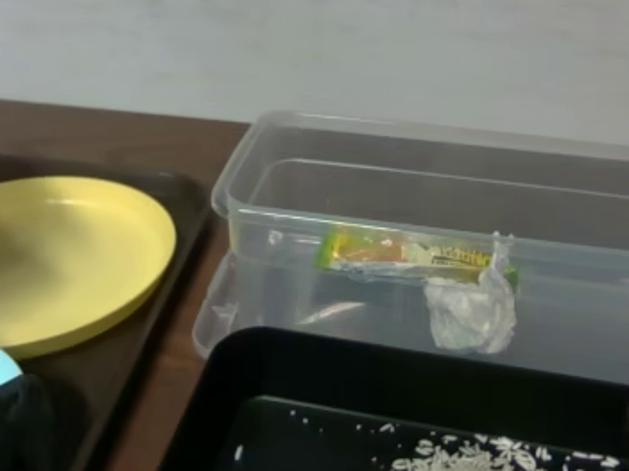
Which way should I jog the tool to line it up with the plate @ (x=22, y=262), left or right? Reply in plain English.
Hmm, left.
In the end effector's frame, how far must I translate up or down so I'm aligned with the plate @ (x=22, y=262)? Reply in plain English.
Move 11.5 cm down.
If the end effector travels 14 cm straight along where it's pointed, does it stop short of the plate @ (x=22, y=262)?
Yes
